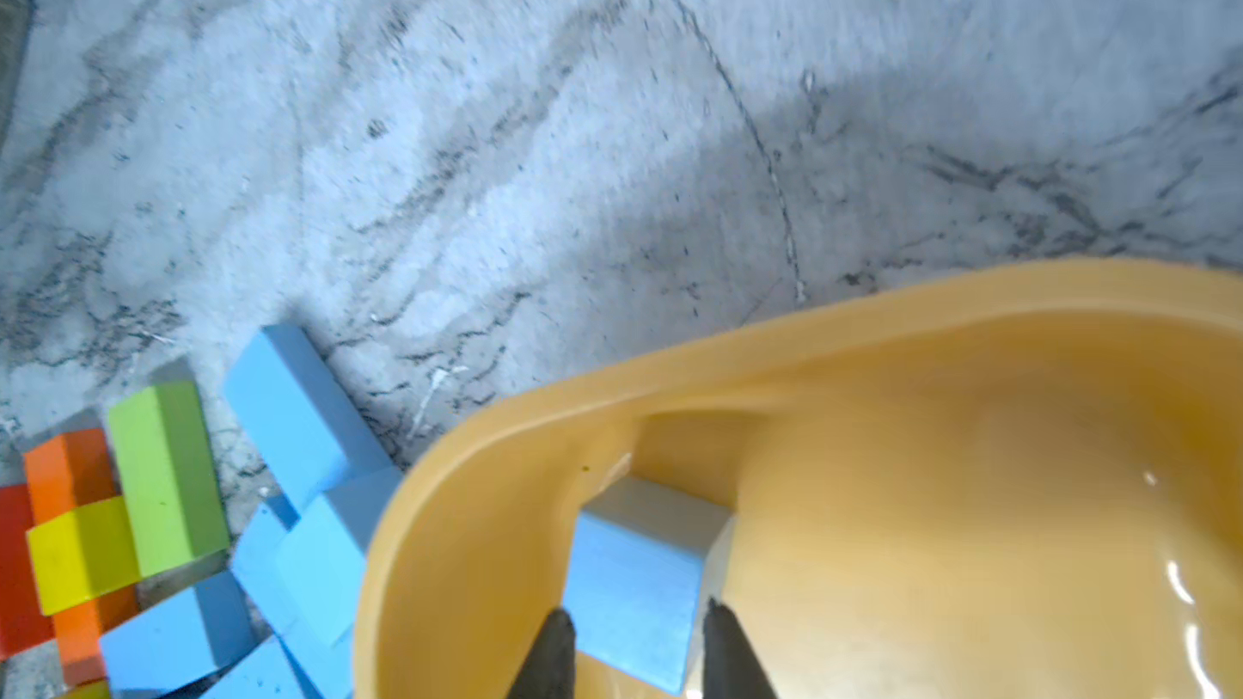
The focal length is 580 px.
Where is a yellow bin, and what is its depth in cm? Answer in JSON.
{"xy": [1103, 592], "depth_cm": 11.5}
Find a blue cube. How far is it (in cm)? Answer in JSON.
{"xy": [651, 538], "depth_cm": 11.7}
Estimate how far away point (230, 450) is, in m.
0.215
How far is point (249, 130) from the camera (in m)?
0.212
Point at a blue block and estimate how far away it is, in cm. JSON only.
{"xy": [301, 420], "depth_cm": 18.2}
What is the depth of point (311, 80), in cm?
20.1
